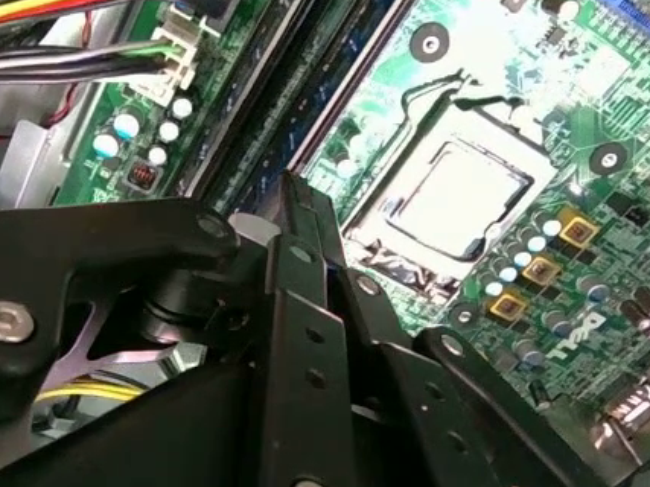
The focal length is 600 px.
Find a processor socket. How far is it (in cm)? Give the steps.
Location: (463, 177)
Edges: (403, 262), (498, 120)
Size in the image = √((498 − 403)² + (262 − 120)²) = 171 px
Actual size ≈ 5.7 cm
Distance from the camera = focal length × actual size / size in the image = 600 × 5.7 / 171 = 20.0 cm
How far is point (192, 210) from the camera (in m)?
0.117
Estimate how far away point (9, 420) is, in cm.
7.2
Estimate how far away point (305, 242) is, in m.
0.126
